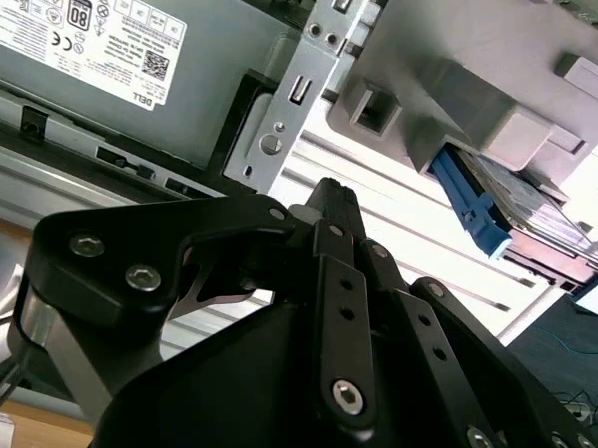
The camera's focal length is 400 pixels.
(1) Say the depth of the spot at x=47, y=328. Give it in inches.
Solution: 3.0 in.
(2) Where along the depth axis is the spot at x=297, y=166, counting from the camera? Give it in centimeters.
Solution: 36.4 cm.
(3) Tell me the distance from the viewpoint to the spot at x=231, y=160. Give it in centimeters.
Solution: 18.0 cm.
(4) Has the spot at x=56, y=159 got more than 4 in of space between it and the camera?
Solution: Yes.
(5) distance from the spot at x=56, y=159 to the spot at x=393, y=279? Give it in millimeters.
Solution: 164 mm.
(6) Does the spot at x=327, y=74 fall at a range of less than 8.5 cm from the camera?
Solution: No.
